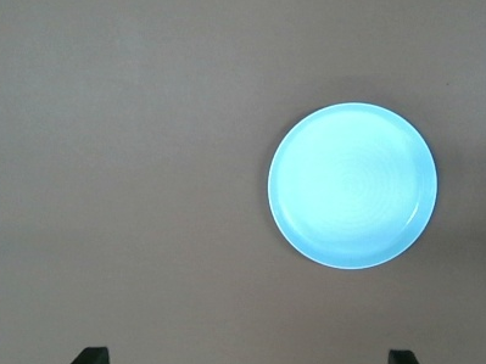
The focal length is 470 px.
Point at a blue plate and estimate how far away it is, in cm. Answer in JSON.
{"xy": [353, 171], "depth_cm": 52.7}
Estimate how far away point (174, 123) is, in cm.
53.5
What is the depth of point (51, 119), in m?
0.541
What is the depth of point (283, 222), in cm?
53.5
